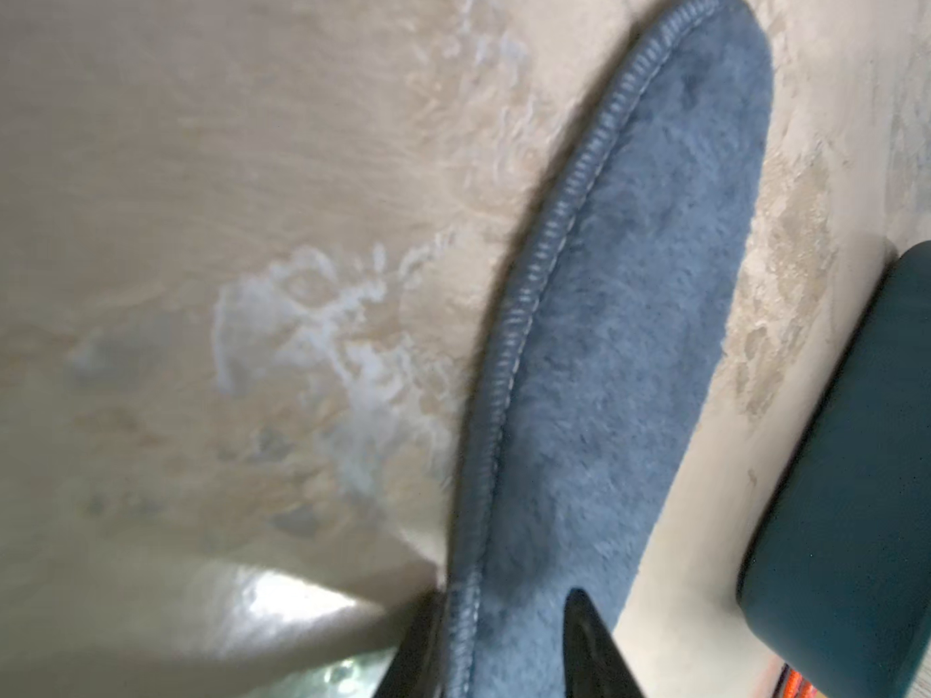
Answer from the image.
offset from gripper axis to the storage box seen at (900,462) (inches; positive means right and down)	(6.6, 1.6)
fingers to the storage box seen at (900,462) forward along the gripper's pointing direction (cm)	9.1
